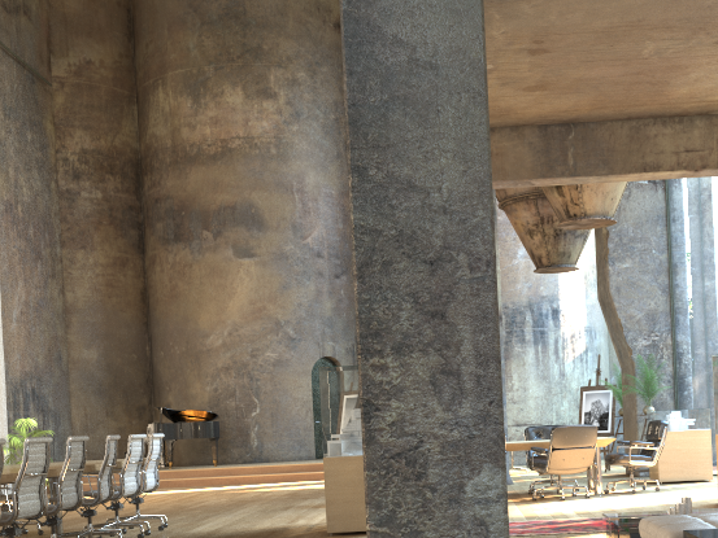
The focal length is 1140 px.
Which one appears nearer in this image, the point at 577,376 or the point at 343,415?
the point at 577,376

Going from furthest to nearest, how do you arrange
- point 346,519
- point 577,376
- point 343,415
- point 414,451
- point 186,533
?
point 343,415
point 577,376
point 186,533
point 346,519
point 414,451

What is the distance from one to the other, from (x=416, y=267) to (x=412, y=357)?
279 mm

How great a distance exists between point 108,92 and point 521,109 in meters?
17.9

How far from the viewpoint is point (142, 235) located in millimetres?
27329

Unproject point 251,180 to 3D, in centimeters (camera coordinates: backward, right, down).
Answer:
(-2547, -231, -185)

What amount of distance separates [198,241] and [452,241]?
22.2 m

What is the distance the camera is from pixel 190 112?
85.1 feet

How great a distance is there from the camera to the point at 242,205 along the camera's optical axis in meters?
25.4

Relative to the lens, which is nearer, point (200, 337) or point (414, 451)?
point (414, 451)

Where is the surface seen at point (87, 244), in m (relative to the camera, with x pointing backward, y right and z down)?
(-26.11, -6.01, -0.49)

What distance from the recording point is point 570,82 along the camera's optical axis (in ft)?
33.1

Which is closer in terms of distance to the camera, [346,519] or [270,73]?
[346,519]

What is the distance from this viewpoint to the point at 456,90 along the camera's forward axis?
367 centimetres

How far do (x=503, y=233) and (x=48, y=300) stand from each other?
32.0 feet

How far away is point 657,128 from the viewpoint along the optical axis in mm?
11342

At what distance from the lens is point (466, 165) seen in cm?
363

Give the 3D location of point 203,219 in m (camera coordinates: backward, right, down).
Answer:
(-25.52, -3.37, -1.02)

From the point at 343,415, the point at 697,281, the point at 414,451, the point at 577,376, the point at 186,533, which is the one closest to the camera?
the point at 414,451

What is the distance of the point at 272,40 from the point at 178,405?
26.9 feet

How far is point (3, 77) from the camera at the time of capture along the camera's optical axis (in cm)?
2348

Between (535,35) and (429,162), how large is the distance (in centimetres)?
555

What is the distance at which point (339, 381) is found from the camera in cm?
4375
